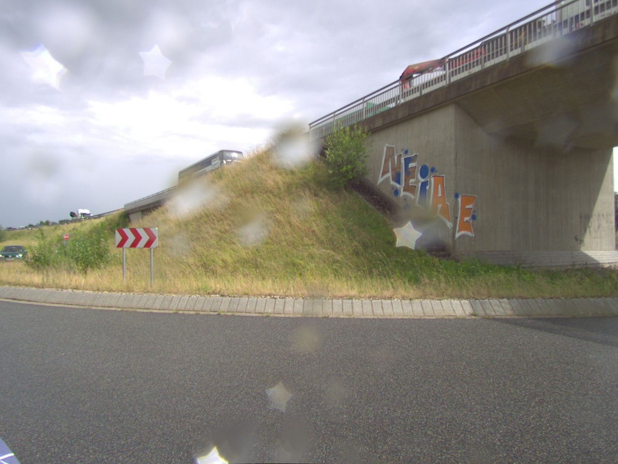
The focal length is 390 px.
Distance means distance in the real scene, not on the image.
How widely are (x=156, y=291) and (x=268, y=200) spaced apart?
7.57 m

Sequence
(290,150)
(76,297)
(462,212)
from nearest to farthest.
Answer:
(76,297)
(462,212)
(290,150)

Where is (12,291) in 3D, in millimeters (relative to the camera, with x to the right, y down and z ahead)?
(-7373, 1435, 9066)

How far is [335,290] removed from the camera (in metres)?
8.25

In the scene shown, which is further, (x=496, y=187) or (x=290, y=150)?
(x=290, y=150)

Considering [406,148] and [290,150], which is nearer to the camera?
[406,148]

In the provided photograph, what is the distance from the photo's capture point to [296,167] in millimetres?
17035

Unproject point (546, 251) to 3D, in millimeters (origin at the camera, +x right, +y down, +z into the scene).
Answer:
(9436, 771, 16148)

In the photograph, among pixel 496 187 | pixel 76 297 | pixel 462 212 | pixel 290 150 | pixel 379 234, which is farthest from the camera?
pixel 290 150

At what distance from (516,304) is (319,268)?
527 cm

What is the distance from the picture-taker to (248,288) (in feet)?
27.6

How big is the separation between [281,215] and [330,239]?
233 centimetres

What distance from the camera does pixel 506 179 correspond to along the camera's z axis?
49.9 feet

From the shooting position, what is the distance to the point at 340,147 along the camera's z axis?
15.1 metres

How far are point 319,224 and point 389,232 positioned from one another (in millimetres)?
2359

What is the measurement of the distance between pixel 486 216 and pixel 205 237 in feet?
33.4

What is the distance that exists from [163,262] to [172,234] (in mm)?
2178

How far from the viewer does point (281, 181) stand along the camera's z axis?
15834 millimetres

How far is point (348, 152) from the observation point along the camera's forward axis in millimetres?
15124

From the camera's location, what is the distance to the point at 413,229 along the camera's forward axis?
14107 millimetres

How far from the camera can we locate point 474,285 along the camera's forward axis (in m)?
8.35

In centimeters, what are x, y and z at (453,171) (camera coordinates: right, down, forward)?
(497, -204, 1372)

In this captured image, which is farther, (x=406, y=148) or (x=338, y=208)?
(x=406, y=148)
